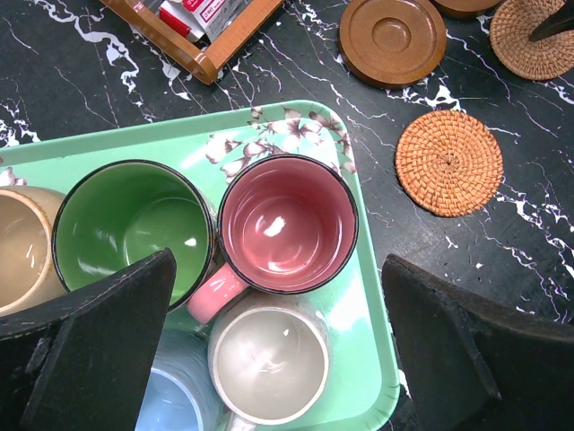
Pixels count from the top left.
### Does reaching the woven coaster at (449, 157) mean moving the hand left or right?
right

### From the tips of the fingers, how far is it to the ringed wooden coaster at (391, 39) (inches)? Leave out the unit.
12.2

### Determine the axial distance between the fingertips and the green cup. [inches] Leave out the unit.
4.5

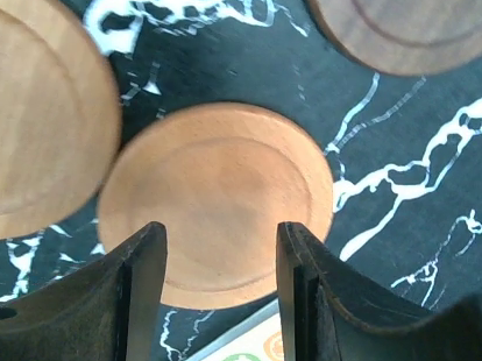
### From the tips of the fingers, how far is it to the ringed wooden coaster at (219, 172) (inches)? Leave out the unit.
0.9

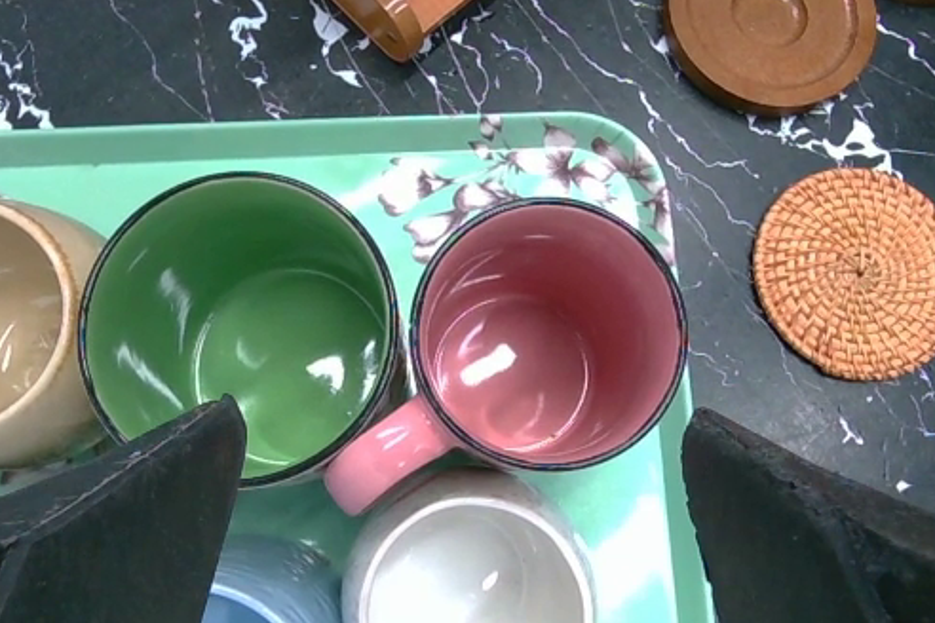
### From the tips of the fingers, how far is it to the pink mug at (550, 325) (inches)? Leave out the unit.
7.6

